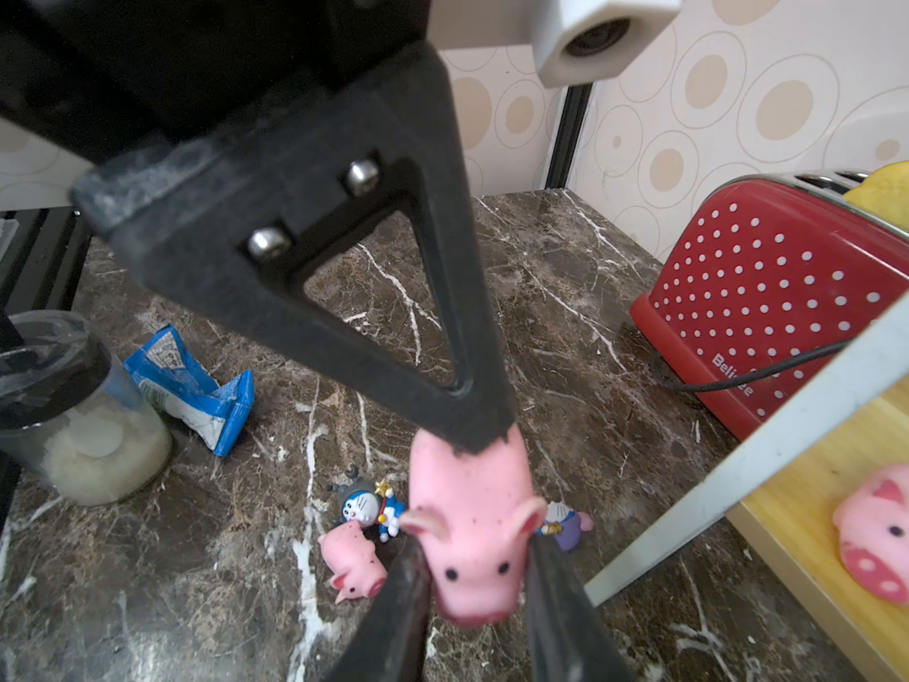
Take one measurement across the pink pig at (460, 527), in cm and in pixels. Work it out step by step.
Physical size ≈ 3.1 cm
Edge pixels: (406, 530), (541, 524)
Size in the image = sqrt((541 - 406)^2 + (530 - 524)^2) = 135 px
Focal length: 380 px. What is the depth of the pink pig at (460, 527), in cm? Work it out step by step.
Depth = focal length * physical size / size in the image = 380 * 3.1 / 135 = 8.7 cm
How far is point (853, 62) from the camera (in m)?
0.388
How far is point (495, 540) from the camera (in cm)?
8.3
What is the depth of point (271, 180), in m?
0.064
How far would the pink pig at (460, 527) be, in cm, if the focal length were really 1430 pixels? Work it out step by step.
Depth = focal length * physical size / size in the image = 1430 * 3.1 / 135 = 32.8 cm
